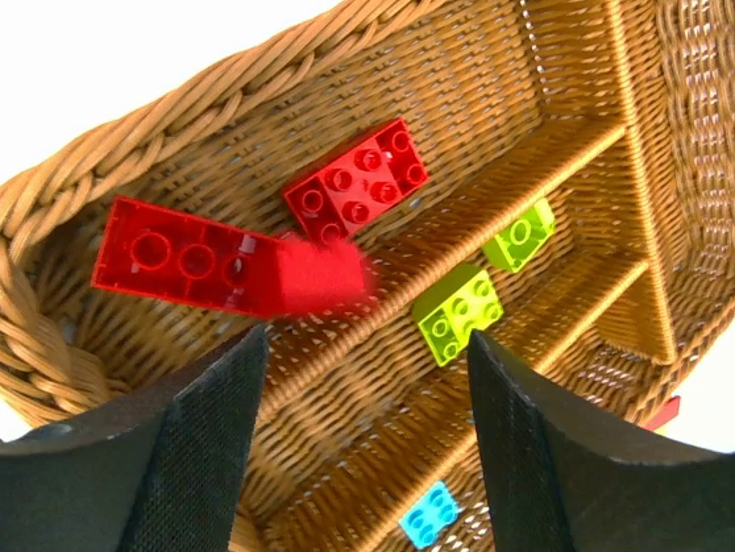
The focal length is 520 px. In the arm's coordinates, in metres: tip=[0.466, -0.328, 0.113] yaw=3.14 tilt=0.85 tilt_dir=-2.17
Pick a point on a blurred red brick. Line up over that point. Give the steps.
Blurred red brick: at (319, 278)
Going straight down, the gripper lands at: (299, 298)
Error right in the picture: about 0.009 m
Error up in the picture: about 0.005 m
Picture right, in the arm's axes = (cos(yaw), sin(yaw)) = (cos(3.14), sin(3.14)) = (-1.000, 0.002)
Picture up, in the arm's axes = (-sin(yaw), cos(yaw)) = (-0.002, -1.000)
Move = error right * picture right + error up * picture up = 0.009 * (-1.000, 0.002) + 0.005 * (-0.002, -1.000) = (-0.009, -0.005) m
Goal = tip + move = (0.466, -0.328) + (-0.009, -0.005) = (0.457, -0.333) m
Length of the move = sqrt((-0.009)^2 + (-0.005)^2) = 0.010 m
Lined up before the move (within 0.02 m)? 0.010 < 0.02, so yes
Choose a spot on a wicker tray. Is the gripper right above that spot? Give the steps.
Wicker tray: at (45, 219)
Going straight down, the gripper lands at: (299, 298)
Error right in the picture: about -0.075 m
Error up in the picture: about 0.034 m
Picture right, in the arm's axes = (cos(yaw), sin(yaw)) = (cos(3.14), sin(3.14)) = (-1.000, 0.002)
Picture up, in the arm's axes = (-sin(yaw), cos(yaw)) = (-0.002, -1.000)
Move = error right * picture right + error up * picture up = -0.075 * (-1.000, 0.002) + 0.034 * (-0.002, -1.000) = (0.075, -0.034) m
Goal = tip + move = (0.466, -0.328) + (0.075, -0.034) = (0.541, -0.362) m
Length of the move = sqrt(0.075^2 + (-0.034)^2) = 0.082 m
Lined up (within 0.02 m)? 0.082 >= 0.02, so no
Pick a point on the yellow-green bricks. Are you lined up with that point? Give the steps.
Yellow-green bricks: at (460, 314)
Going straight down, the gripper lands at: (299, 298)
Error right in the picture: about 0.099 m
Error up in the picture: about -0.028 m
Picture right, in the arm's axes = (cos(yaw), sin(yaw)) = (cos(3.14), sin(3.14)) = (-1.000, 0.002)
Picture up, in the arm's axes = (-sin(yaw), cos(yaw)) = (-0.002, -1.000)
Move = error right * picture right + error up * picture up = 0.099 * (-1.000, 0.002) + (-0.028) * (-0.002, -1.000) = (-0.099, 0.028) m
Goal = tip + move = (0.466, -0.328) + (-0.099, 0.028) = (0.367, -0.300) m
Length of the move = sqrt((-0.099)^2 + 0.028^2) = 0.103 m
Lined up (within 0.02 m)? 0.103 >= 0.02, so no
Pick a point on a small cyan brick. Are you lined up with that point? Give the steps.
Small cyan brick: at (427, 515)
Going straight down, the gripper lands at: (299, 298)
Error right in the picture: about 0.083 m
Error up in the picture: about -0.143 m
Picture right, in the arm's axes = (cos(yaw), sin(yaw)) = (cos(3.14), sin(3.14)) = (-1.000, 0.002)
Picture up, in the arm's axes = (-sin(yaw), cos(yaw)) = (-0.002, -1.000)
Move = error right * picture right + error up * picture up = 0.083 * (-1.000, 0.002) + (-0.143) * (-0.002, -1.000) = (-0.083, 0.143) m
Goal = tip + move = (0.466, -0.328) + (-0.083, 0.143) = (0.383, -0.185) m
Length of the move = sqrt((-0.083)^2 + 0.143^2) = 0.165 m
Lined up (within 0.02 m)? 0.165 >= 0.02, so no
